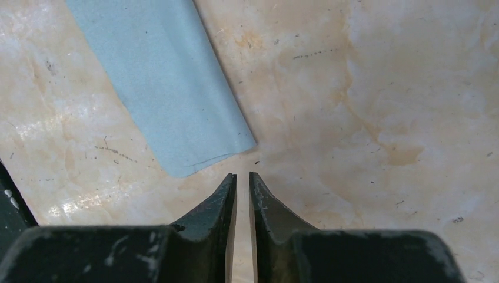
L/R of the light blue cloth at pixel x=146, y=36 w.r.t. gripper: left
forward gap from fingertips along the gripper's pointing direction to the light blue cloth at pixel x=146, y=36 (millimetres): 66
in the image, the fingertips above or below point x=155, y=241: above
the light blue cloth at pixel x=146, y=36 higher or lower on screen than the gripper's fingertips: higher
